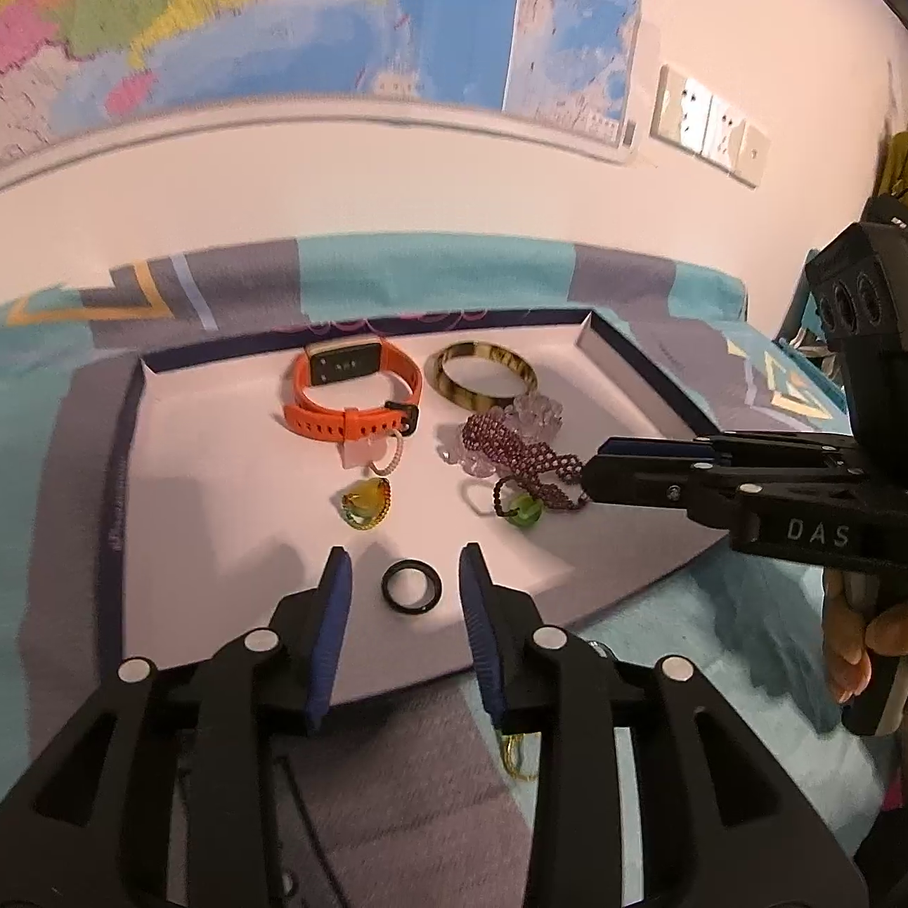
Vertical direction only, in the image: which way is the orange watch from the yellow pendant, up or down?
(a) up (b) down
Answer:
(a) up
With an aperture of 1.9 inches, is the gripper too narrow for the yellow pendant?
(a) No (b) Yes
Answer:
(a) No
